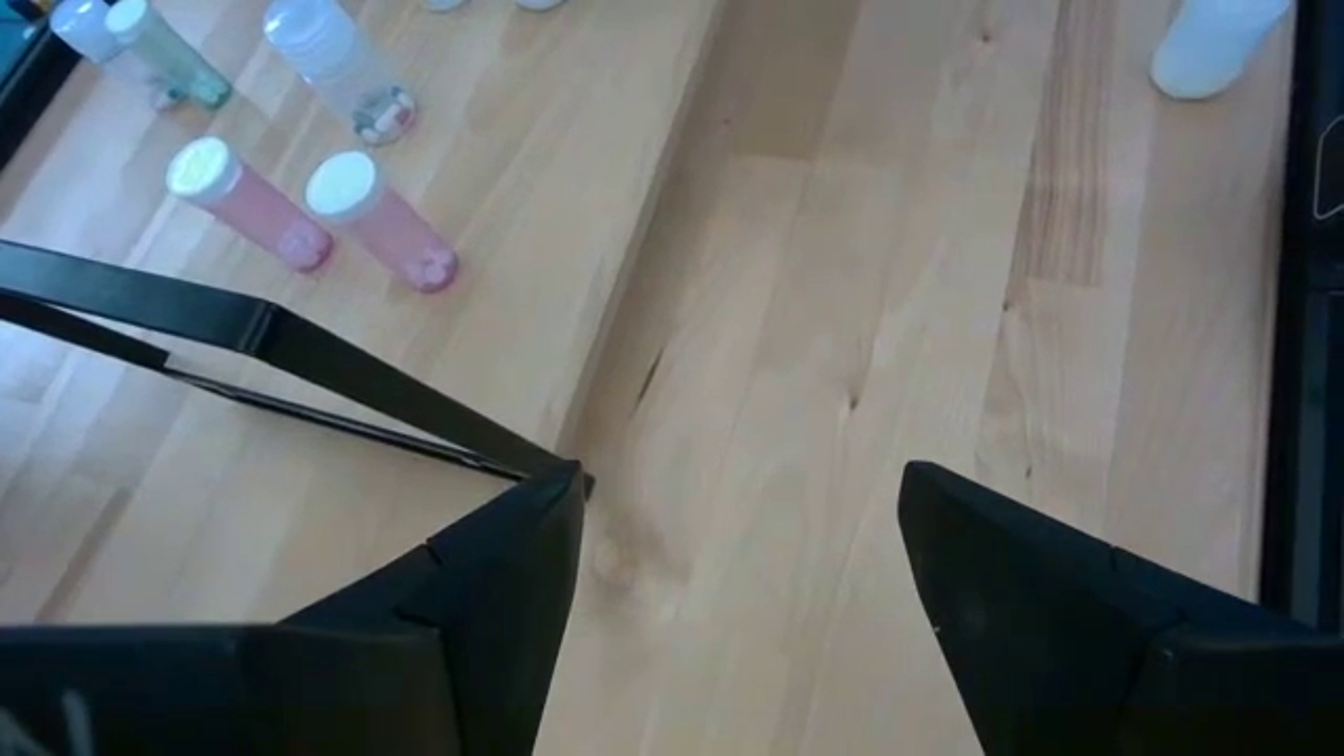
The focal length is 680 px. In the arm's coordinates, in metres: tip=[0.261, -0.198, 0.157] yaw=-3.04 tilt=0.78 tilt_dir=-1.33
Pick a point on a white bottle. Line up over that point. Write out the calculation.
White bottle: at (1221, 43)
Where the gripper would land: (767, 608)
Gap right in the picture ≈ 0.193 m
Gap up in the picture ≈ 0.206 m
Picture right, in the arm's axes = (cos(yaw), sin(yaw)) = (cos(-3.04), sin(-3.04)) = (-0.995, -0.101)
Picture up, in the arm's axes = (-sin(yaw), cos(yaw)) = (0.101, -0.995)
Move = gap right * picture right + gap up * picture up = 0.193 * (-0.995, -0.101) + 0.206 * (0.101, -0.995) = (-0.171, -0.224) m
Target = tip + move = (0.261, -0.198) + (-0.171, -0.224) = (0.090, -0.422) m
Length of the move = sqrt((-0.171)^2 + (-0.224)^2) = 0.282 m
Lined up before the move (within 0.02 m)? 0.282 >= 0.02, so no
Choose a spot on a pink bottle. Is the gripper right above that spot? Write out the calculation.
Pink bottle: at (213, 179)
Where the gripper would land: (767, 608)
Gap right in the picture ≈ -0.193 m
Gap up in the picture ≈ 0.144 m
Picture right, in the arm's axes = (cos(yaw), sin(yaw)) = (cos(-3.04), sin(-3.04)) = (-0.995, -0.101)
Picture up, in the arm's axes = (-sin(yaw), cos(yaw)) = (0.101, -0.995)
Move = gap right * picture right + gap up * picture up = -0.193 * (-0.995, -0.101) + 0.144 * (0.101, -0.995) = (0.207, -0.124) m
Target = tip + move = (0.261, -0.198) + (0.207, -0.124) = (0.468, -0.322) m
Length of the move = sqrt(0.207^2 + (-0.124)^2) = 0.241 m
Lined up (within 0.02 m)? 0.241 >= 0.02, so no
